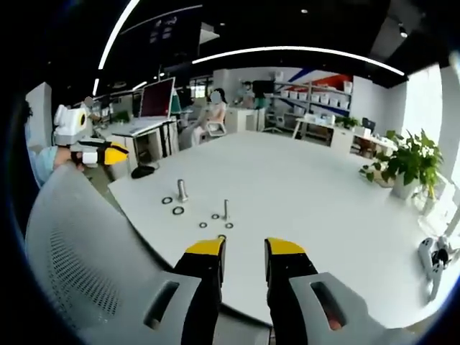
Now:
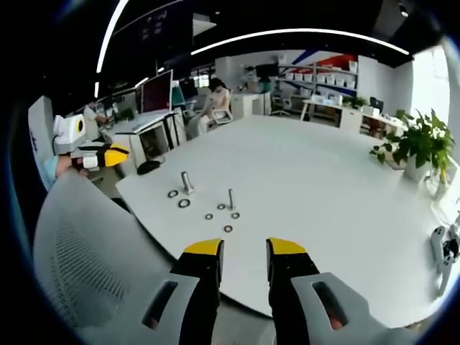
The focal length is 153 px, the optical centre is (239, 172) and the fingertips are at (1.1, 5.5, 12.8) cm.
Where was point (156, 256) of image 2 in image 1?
[150, 263]
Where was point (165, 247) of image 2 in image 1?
[159, 253]
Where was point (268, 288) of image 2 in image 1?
[266, 289]
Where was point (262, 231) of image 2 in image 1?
[256, 240]
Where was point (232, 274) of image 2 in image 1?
[228, 281]
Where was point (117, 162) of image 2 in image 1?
[116, 161]
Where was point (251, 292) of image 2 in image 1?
[248, 298]
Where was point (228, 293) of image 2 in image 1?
[225, 300]
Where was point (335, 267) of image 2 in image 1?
[331, 271]
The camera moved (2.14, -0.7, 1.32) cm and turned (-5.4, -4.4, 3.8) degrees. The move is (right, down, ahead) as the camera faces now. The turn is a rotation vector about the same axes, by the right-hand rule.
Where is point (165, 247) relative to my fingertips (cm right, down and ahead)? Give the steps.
Same point in image 1: (159, 253)
Lens distortion: too large to triangulate
Depth ≈ 27.4 cm
Right of the camera ≈ -16.0 cm
Down from the camera ≈ 16.4 cm
Offset = (right, down, depth) − fingertips = (-16.0, 16.4, 27.4) − (1.1, 5.5, 12.8) = (-17.1, 10.9, 14.6) cm
Is that point where the fingertips would close? no
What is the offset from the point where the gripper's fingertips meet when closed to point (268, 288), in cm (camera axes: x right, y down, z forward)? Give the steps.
Same point in image 1: (266, 289)
Lens distortion: too large to triangulate
Depth ≈ 20.0 cm
Right of the camera ≈ 4.9 cm
Down from the camera ≈ 19.8 cm
Offset = (right, down, depth) − fingertips = (4.9, 19.8, 20.0) − (1.1, 5.5, 12.8) = (3.8, 14.3, 7.2) cm
Is that point where the fingertips would close? no
